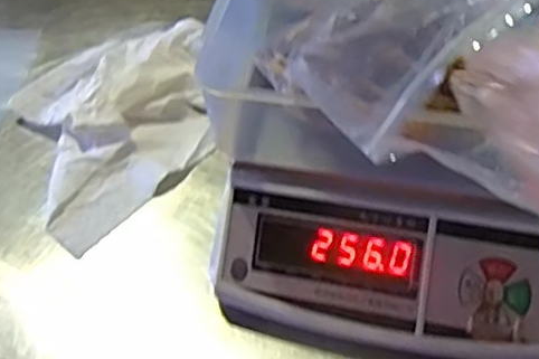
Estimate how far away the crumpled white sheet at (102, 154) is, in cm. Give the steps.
Edge pixels: (8, 104), (201, 46)
Real span ≈ 21.1 cm
Span in the image = √((201 - 8)² + (104 - 46)²) = 202 px
Focal length ≈ 680 px
Depth = focal length · real span / span in the image = 680 · 21.1 / 202 = 71.0 cm
